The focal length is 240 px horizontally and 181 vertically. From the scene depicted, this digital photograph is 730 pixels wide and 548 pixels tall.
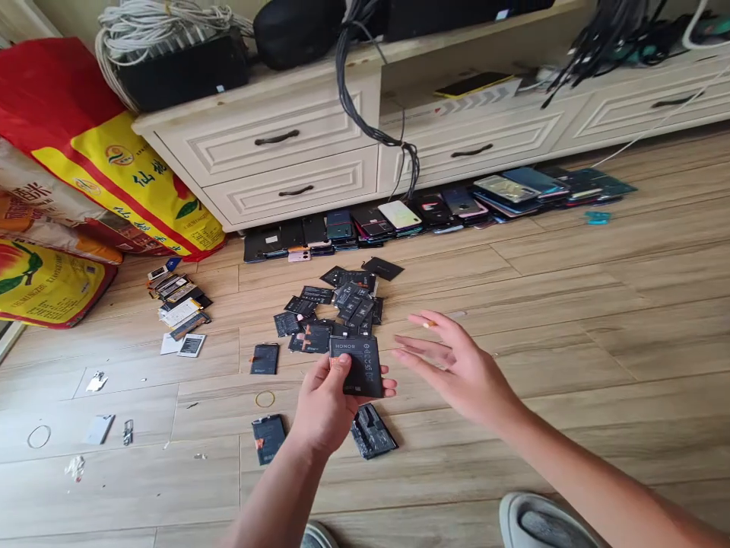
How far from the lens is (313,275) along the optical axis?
0.70m

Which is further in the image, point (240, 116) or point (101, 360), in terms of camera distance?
point (101, 360)

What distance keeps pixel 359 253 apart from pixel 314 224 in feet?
0.67

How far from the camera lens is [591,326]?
656mm

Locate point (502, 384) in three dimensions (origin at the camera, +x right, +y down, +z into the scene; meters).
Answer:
(0.130, 0.145, 0.281)

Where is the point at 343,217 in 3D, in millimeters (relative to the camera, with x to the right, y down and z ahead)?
(-70, -240, 777)

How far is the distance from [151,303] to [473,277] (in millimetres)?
999

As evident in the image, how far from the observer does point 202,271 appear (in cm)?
71.8

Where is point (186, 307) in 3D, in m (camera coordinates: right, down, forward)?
(-0.533, 0.137, 0.609)

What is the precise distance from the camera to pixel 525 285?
2.318 ft

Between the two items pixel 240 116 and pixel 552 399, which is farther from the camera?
pixel 552 399

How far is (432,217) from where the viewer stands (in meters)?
0.78

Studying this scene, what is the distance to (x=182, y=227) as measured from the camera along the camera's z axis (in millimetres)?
627

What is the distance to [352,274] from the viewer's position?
0.65 m

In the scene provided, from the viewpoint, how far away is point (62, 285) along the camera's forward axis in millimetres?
523

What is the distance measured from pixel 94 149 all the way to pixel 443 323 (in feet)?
2.52

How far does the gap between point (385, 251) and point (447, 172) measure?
35.1 cm

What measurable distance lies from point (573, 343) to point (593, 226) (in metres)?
0.47

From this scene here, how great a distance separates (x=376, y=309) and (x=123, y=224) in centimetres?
88.5

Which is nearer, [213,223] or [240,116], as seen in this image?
[240,116]

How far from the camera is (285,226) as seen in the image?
78.4 centimetres
